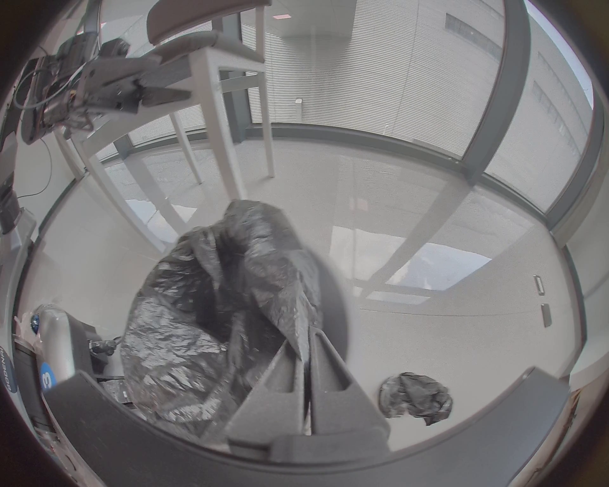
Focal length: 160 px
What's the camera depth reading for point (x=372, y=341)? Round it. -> Estimated at 31 cm.
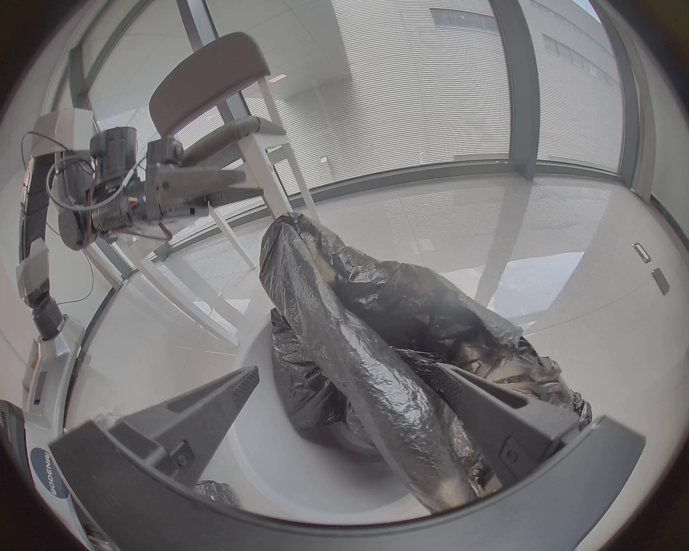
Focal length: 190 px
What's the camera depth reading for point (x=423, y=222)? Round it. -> Estimated at 65 cm.
